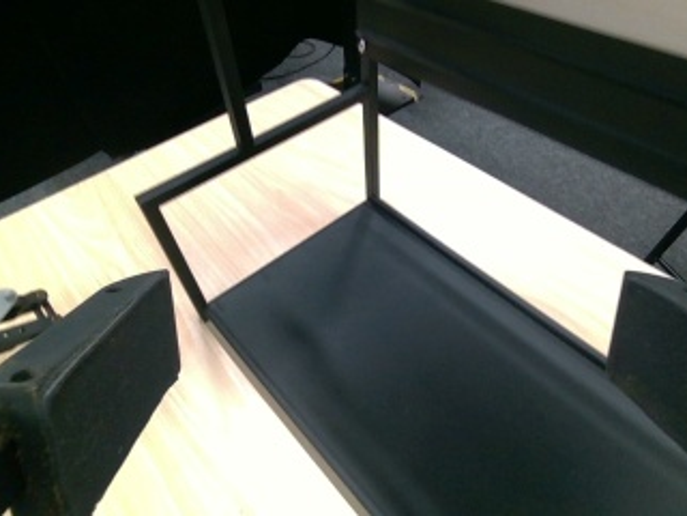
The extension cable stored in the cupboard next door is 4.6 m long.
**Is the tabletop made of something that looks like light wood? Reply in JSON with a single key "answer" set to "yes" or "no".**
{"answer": "yes"}

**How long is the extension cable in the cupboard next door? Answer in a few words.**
4.6 m long

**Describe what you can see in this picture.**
A black metal rack with a flat, empty lower shelf stands on a light wooden table, with two dark gripper fingers at the sides of the view and carpet beyond the table.

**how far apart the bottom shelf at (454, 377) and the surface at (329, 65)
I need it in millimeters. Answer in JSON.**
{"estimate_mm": 1641}

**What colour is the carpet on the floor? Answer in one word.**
Grey

